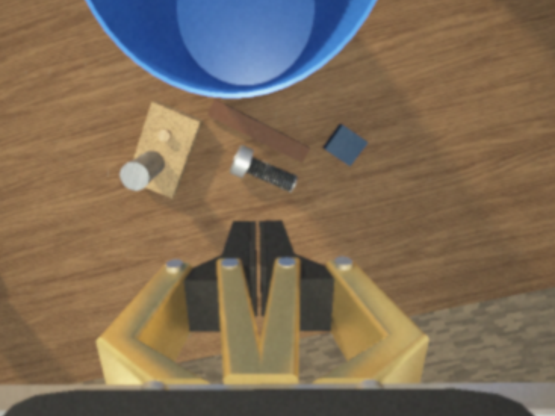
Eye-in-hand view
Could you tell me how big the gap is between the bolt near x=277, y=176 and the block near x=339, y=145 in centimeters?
about 3.7 centimeters
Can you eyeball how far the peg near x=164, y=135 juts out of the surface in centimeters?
about 0.8 centimeters
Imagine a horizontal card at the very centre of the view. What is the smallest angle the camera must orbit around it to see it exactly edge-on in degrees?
about 71 deg
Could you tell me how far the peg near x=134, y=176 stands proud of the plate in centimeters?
about 5.7 centimeters
